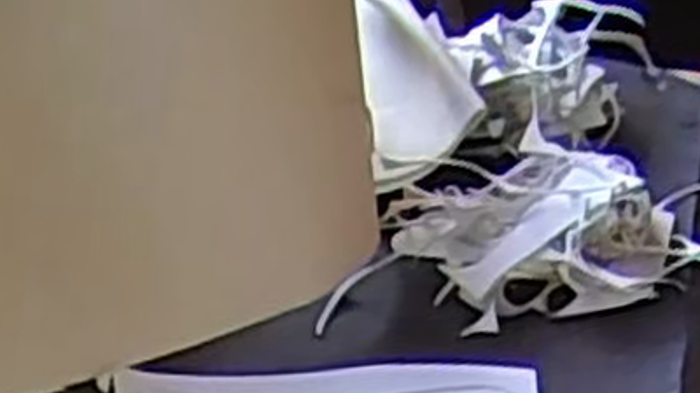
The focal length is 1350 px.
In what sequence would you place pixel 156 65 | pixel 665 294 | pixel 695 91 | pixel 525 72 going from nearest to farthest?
1. pixel 156 65
2. pixel 665 294
3. pixel 525 72
4. pixel 695 91

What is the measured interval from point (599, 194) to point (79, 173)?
19.4cm

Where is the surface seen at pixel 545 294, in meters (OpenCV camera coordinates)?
(0.074, 0.037, 0.515)

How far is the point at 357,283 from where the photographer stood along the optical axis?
0.52 m

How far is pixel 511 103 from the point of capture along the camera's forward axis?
572mm

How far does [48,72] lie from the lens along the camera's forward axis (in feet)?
1.50

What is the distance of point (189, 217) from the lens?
51.8 centimetres

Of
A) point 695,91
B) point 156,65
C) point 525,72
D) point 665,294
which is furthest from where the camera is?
point 695,91

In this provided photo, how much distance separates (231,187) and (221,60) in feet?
0.21

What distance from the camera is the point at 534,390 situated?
47.5 cm

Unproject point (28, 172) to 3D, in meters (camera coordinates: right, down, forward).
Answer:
(-0.114, -0.009, 0.481)

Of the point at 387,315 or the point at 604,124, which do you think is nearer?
the point at 387,315

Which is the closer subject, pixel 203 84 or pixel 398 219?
pixel 203 84

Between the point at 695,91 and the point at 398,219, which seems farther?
the point at 695,91

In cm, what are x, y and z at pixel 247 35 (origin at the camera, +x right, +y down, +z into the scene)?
(-3.5, -5.6, 46.9)

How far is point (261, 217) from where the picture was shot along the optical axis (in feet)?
1.75

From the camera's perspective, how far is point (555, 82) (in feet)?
1.85

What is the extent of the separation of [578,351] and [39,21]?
224mm

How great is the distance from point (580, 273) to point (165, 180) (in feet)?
0.52

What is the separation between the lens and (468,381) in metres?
0.48

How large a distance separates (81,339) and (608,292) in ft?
0.69

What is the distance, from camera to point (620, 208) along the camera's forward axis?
1.689 feet

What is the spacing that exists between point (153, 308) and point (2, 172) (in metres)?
0.10
